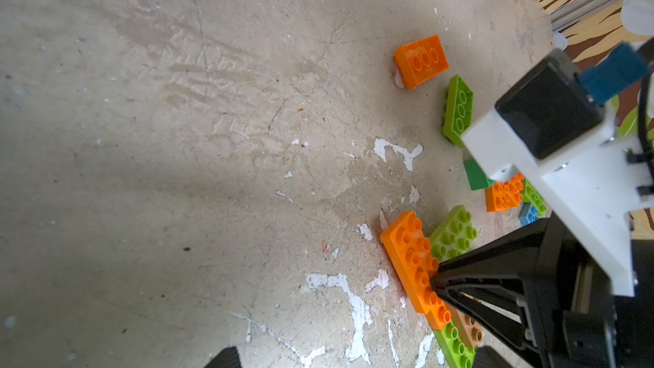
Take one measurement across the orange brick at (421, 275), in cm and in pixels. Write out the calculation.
Actual size: about 8.6 cm
Endpoints: (396, 220), (445, 324)
Size in the image = sqrt((445 - 396)^2 + (324 - 220)^2) = 115 px
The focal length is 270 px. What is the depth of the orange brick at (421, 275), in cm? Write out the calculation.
Depth = focal length * actual size / size in the image = 270 * 8.6 / 115 = 20.2 cm
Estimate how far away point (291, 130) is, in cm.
16.4
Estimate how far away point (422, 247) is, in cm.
19.6
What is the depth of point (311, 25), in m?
0.184
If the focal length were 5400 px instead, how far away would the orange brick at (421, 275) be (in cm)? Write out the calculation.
Depth = focal length * actual size / size in the image = 5400 * 8.6 / 115 = 403.8 cm
